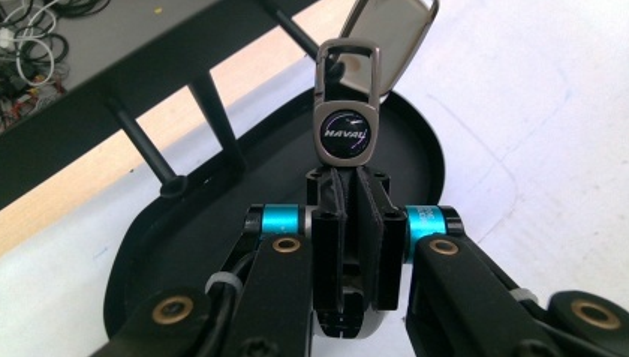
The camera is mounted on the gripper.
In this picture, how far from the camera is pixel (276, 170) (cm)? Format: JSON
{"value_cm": 29.4}
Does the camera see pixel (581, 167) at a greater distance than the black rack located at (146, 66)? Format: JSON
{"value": true}
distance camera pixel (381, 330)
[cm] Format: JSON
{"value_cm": 26.3}
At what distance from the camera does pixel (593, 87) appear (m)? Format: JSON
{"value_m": 0.339}
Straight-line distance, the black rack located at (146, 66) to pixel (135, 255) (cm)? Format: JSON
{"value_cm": 20.3}
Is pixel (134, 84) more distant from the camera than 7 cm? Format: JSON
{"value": true}
